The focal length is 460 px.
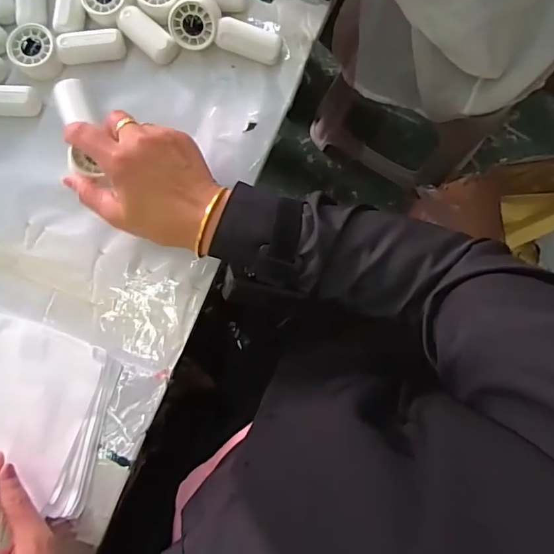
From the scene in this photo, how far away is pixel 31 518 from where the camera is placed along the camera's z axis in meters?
0.381

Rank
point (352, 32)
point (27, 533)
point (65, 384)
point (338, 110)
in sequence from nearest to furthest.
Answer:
1. point (27, 533)
2. point (65, 384)
3. point (352, 32)
4. point (338, 110)

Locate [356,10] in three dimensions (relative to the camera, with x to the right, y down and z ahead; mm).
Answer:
(105, -356, 570)

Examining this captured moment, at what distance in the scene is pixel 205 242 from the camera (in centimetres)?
35.9

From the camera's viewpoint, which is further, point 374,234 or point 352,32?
point 352,32

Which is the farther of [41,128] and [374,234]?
[41,128]

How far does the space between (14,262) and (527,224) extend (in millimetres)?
968

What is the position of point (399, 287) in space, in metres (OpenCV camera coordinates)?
(0.086, 0.003, 0.343)

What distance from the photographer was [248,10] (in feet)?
1.445

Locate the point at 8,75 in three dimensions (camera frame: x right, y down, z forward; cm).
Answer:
(-28.0, -21.2, 43.0)

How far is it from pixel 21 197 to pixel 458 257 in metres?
0.398

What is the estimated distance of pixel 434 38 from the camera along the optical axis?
0.485 m

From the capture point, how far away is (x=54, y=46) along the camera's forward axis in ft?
1.335

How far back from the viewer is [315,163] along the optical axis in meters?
1.195

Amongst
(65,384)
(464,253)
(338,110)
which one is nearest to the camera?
(464,253)

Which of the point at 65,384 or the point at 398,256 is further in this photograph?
the point at 65,384

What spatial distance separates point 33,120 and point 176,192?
0.670 ft

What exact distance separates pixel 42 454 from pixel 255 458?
240mm

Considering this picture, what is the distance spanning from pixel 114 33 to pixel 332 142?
751mm

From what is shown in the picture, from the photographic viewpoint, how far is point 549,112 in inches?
45.76

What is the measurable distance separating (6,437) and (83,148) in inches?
10.79

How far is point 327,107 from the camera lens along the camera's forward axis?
3.467ft

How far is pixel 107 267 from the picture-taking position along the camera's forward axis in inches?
17.11
